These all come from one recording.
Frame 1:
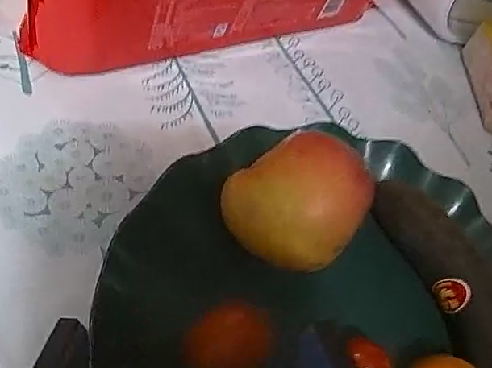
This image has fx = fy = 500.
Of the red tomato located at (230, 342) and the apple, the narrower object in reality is the red tomato.
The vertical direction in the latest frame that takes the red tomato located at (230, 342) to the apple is up.
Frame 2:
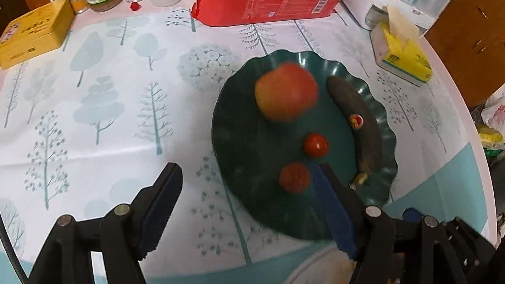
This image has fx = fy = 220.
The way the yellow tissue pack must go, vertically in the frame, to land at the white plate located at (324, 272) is down.
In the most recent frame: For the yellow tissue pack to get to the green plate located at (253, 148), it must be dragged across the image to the left.
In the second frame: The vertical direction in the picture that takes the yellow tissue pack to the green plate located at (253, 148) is down.
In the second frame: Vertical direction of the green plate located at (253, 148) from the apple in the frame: down
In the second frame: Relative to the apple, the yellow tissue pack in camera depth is farther.
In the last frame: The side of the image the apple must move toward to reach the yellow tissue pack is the right.
